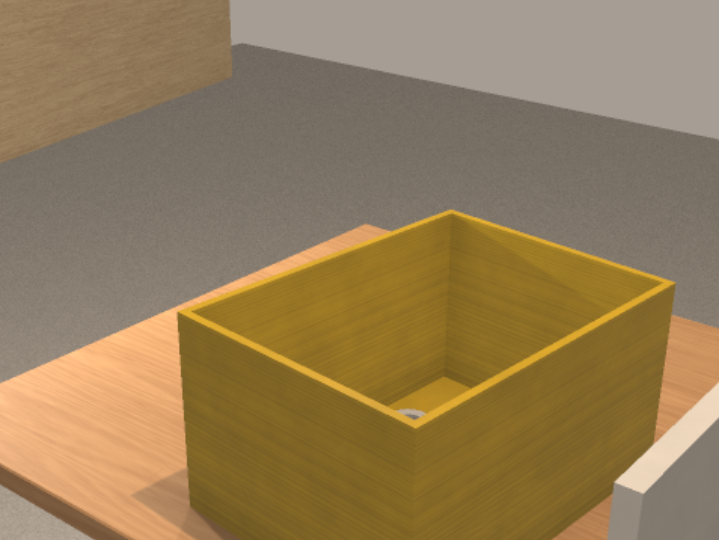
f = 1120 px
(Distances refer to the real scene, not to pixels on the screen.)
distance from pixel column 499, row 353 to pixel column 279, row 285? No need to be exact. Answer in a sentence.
In the real scene, pixel column 499, row 353 and pixel column 279, row 285 are separated by 32 centimetres, point to point.
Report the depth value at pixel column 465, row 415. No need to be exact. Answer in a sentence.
The distance between the lens and pixel column 465, row 415 is 91 centimetres.
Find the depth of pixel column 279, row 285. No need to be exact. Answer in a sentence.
The distance between the lens and pixel column 279, row 285 is 114 centimetres.
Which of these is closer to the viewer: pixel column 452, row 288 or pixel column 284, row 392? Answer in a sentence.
Between pixel column 284, row 392 and pixel column 452, row 288, the nearer to the camera turns out to be pixel column 284, row 392.
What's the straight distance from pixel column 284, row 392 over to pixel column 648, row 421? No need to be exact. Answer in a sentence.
Between pixel column 284, row 392 and pixel column 648, row 421, the distance is 43 centimetres.
